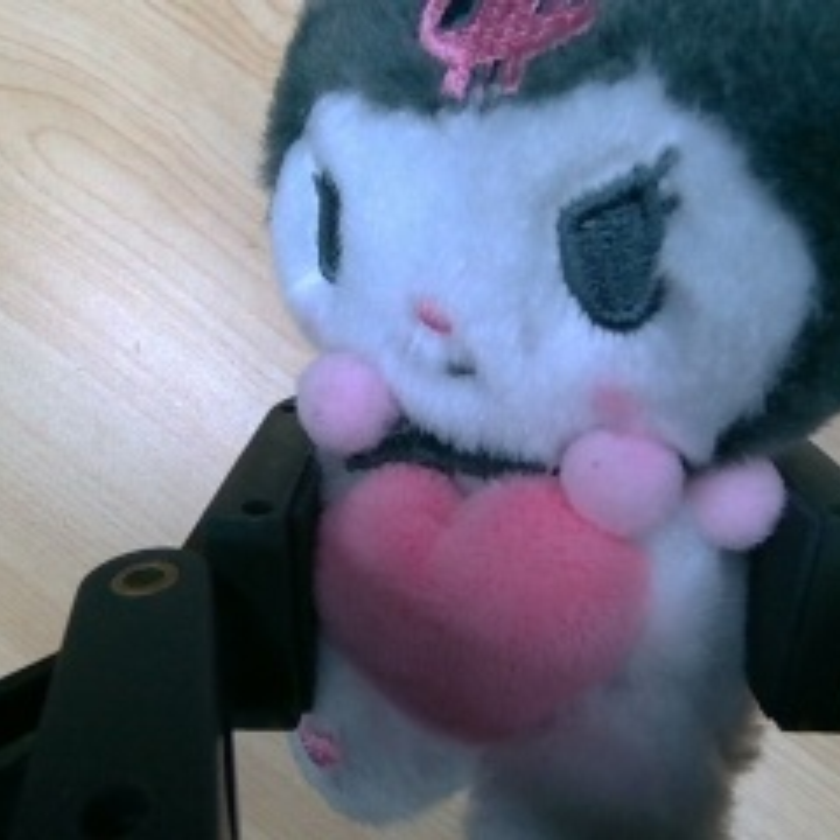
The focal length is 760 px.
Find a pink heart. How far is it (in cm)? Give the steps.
Pixel: (477, 589)
Edges: (353, 491), (591, 687)
Size in pixels = √((591 − 353)² + (687 − 491)²) = 308 px
True size ≈ 3.1 cm
Depth = focal length × true size ÷ size in pixels = 760 × 3.1 ÷ 308 = 7.6 cm
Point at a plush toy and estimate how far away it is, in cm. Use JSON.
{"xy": [642, 211], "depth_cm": 6.1}
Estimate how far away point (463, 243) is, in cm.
6.9
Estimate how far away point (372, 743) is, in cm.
8.1
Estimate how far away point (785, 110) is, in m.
0.056
